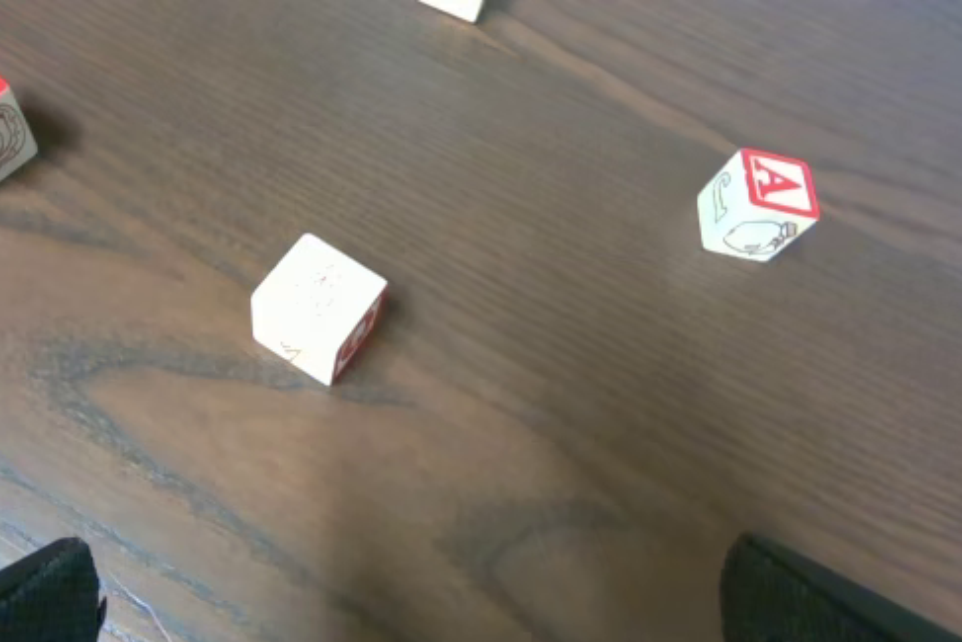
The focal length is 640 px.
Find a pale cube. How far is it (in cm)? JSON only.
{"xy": [757, 200], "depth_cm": 24.0}
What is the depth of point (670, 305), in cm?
24.7
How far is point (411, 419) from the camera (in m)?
0.209
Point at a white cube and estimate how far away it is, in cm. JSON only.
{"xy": [319, 295], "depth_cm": 18.8}
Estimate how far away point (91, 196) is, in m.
0.224
